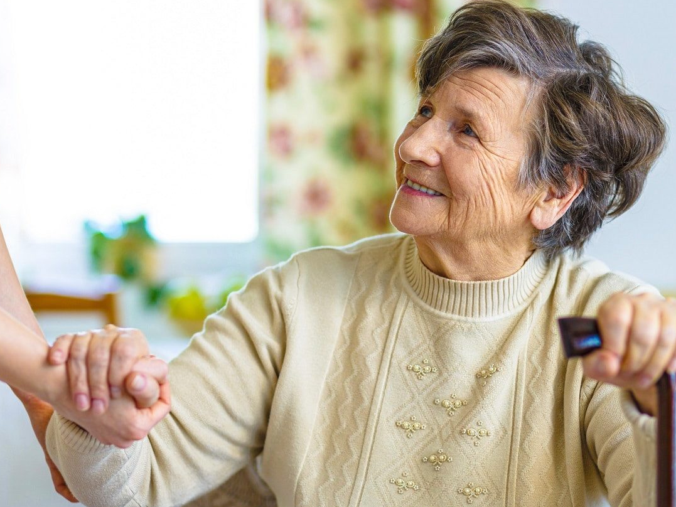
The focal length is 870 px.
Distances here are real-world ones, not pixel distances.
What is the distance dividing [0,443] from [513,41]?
1210 mm

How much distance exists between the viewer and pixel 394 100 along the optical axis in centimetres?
308

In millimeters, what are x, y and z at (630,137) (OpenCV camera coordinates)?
(478, -190, 1401)

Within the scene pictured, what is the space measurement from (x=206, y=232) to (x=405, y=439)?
2402 mm

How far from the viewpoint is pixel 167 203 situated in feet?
11.9

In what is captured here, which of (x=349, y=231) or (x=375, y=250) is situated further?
(x=349, y=231)

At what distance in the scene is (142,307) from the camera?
332 centimetres

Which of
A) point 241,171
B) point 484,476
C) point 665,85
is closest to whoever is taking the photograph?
point 484,476

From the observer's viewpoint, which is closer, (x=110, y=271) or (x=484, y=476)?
(x=484, y=476)

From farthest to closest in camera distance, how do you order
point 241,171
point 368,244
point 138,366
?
point 241,171 → point 368,244 → point 138,366

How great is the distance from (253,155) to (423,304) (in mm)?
2275

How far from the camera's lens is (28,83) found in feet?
11.8

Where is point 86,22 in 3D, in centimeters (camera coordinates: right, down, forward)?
(-101, -93, 355)

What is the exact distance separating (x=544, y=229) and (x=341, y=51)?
193 cm

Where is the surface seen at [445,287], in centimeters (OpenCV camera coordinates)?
(18, 5, 141)

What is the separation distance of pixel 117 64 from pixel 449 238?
2.54m

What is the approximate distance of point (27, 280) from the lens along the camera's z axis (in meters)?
3.43

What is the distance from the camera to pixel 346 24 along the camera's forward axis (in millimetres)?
3189

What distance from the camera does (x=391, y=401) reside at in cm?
139

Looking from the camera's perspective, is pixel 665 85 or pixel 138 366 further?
pixel 665 85

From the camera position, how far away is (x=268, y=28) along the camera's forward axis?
3.16 meters

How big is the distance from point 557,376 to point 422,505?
29cm

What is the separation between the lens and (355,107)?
3196 mm
